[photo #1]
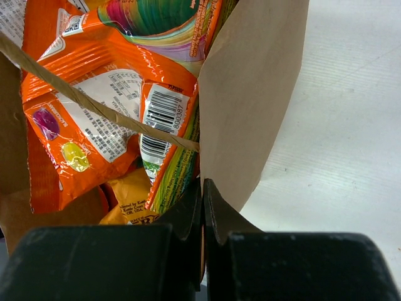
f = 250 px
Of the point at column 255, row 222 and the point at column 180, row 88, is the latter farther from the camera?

Nope.

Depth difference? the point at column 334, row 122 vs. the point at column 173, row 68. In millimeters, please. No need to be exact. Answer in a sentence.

Behind the point at column 173, row 68, at a greater camera distance, sits the point at column 334, row 122, by 229 millimetres.

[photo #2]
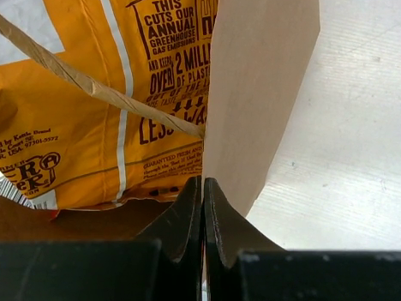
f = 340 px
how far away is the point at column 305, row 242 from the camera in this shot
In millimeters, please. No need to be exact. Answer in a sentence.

Along the camera's viewing axis, the point at column 305, row 242 is 413 millimetres out.

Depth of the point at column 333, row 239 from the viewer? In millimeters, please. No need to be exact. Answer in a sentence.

The depth of the point at column 333, row 239 is 402 millimetres.

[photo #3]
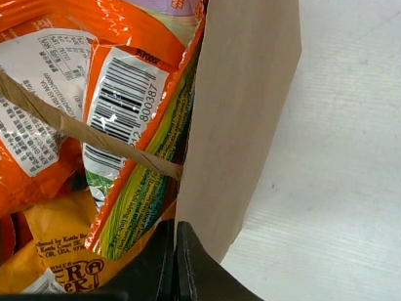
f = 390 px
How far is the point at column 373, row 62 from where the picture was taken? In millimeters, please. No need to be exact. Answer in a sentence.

Relative to the camera, the point at column 373, row 62 sits at a depth of 384 millimetres.

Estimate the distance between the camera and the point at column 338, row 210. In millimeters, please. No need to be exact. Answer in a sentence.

From the lens, the point at column 338, row 210 is about 401 millimetres away.

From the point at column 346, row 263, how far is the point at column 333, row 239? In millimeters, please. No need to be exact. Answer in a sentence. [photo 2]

Taking depth into account, the point at column 346, row 263 and the point at column 333, row 239 are 408 millimetres apart.

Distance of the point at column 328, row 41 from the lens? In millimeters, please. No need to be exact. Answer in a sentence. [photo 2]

The distance from the camera to the point at column 328, row 41 is 367 millimetres.

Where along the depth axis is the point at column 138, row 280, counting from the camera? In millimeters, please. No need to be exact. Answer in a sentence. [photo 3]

Along the camera's viewing axis, the point at column 138, row 280 is 86 millimetres out.

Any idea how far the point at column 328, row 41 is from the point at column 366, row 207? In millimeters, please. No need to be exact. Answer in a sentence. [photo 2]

Between the point at column 328, row 41 and the point at column 366, row 207, the distance is 193 millimetres.

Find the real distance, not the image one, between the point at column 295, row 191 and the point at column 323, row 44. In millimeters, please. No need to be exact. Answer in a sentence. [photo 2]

Measured point to point, the point at column 295, row 191 and the point at column 323, row 44 are 173 millimetres apart.

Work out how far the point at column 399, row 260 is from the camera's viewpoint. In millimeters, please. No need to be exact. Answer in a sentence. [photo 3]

The depth of the point at column 399, row 260 is 389 millimetres.

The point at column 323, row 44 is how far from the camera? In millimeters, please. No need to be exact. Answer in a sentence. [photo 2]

The distance between the lens and the point at column 323, row 44 is 369 millimetres.

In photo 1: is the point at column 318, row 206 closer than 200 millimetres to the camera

Nope.

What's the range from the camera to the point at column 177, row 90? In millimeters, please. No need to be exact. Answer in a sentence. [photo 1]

The distance between the lens and the point at column 177, row 90 is 127 millimetres.

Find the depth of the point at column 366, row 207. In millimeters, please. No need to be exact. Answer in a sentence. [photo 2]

The picture puts the point at column 366, row 207 at a depth of 384 millimetres.

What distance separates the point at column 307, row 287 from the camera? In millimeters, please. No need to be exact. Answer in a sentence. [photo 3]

The range from the camera to the point at column 307, row 287 is 412 millimetres.

